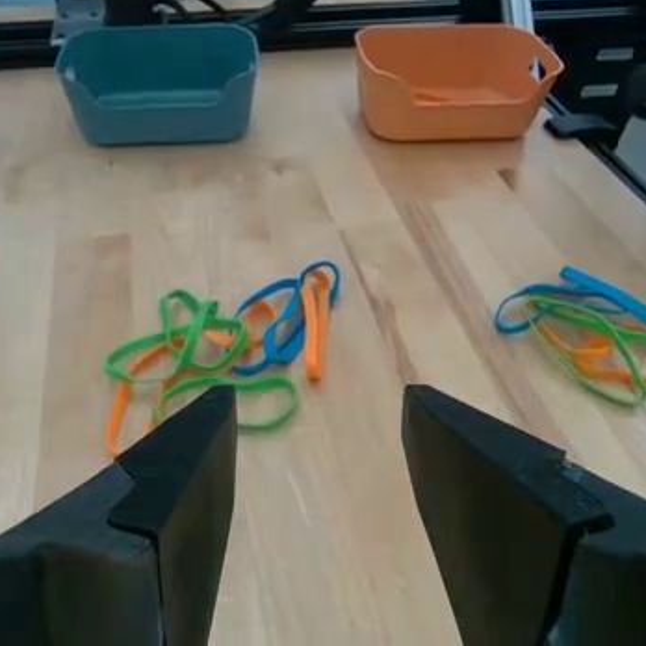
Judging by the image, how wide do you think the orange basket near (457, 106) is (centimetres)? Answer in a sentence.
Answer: From the image, the width of the orange basket near (457, 106) is estimated at 14.8 centimeters.
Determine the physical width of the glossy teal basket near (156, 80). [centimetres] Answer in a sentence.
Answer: The real-world width of the glossy teal basket near (156, 80) is close to 14.3 centimeters.
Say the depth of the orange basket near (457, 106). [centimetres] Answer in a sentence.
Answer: The distance from the camera to the orange basket near (457, 106) comes out to 46.2 centimeters.
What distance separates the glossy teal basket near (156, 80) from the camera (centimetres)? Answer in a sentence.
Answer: The estimated depth of the glossy teal basket near (156, 80) from the camera is 52.6 centimeters.
